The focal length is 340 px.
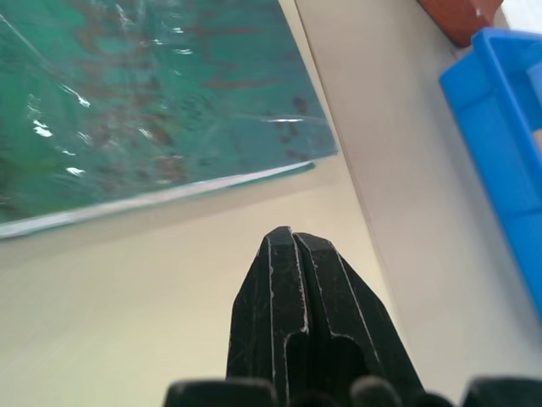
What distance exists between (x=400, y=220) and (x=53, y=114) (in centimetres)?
26.4

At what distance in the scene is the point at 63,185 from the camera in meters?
0.15

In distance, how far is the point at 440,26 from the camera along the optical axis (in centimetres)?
40.0

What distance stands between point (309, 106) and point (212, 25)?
0.09 m

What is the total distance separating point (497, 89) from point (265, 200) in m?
0.26

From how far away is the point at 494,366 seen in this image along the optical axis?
0.999ft

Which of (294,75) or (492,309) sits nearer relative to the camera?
(294,75)

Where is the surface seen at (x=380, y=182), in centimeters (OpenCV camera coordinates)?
(10.0, -1.7, 29.3)

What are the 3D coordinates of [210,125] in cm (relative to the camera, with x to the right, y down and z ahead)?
(-3.3, -4.6, 19.9)

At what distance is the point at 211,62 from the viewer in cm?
21.3

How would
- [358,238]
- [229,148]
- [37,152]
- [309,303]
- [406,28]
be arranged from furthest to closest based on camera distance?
[406,28] > [358,238] > [229,148] > [37,152] > [309,303]

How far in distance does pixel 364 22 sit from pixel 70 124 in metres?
0.31

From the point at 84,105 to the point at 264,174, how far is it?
10.5cm

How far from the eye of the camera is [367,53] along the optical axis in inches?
13.12

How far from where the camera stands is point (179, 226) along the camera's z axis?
204 mm

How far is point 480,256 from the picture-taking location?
335 mm

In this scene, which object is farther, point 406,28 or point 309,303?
point 406,28

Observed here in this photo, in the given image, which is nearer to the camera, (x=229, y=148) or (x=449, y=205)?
(x=229, y=148)

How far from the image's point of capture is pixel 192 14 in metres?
0.22

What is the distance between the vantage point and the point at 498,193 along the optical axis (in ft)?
1.11

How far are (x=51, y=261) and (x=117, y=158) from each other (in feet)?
0.21

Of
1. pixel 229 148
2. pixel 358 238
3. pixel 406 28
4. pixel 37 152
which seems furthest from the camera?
pixel 406 28

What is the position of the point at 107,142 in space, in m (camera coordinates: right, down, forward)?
(-0.080, -0.030, 0.168)
